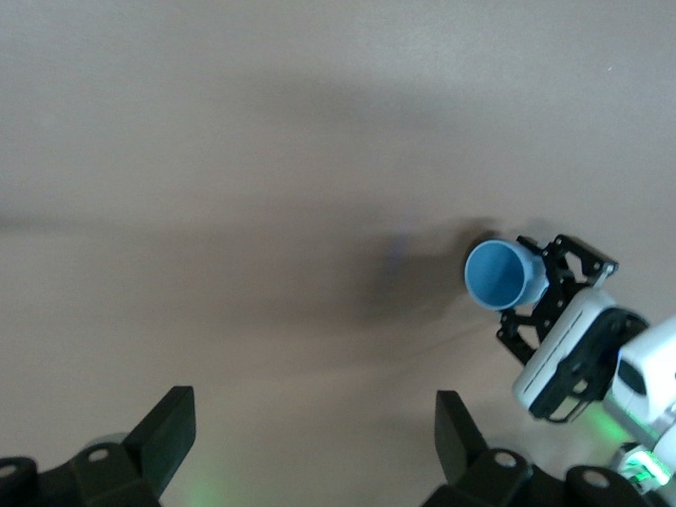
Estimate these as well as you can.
Quick one: depth of pixel 645,254? Give it in metres. Just the number.
Answer: 0.622
Of the two, pixel 524,194 and pixel 257,158, which is closest to the camera?
Answer: pixel 257,158
If you measured from the camera, would pixel 536,233 or pixel 529,47 be closer?
Answer: pixel 529,47
How far back from pixel 200,143 is pixel 612,174 along the optical axis? Give it in metres. Just the number.
Answer: 0.171
Checking: how far is pixel 257,158 from pixel 200,143? Give it in metres. Just the number.
Answer: 0.051
